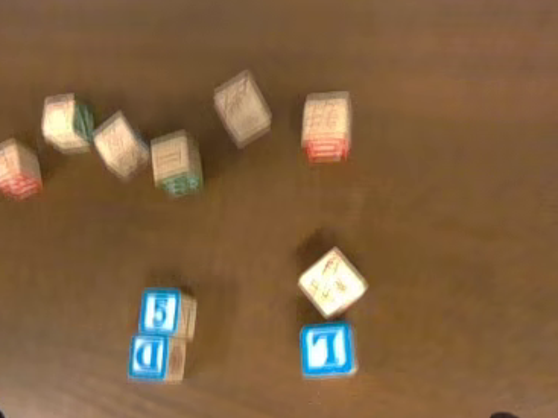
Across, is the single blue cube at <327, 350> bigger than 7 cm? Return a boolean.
False
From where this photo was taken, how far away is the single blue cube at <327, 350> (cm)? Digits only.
31.0
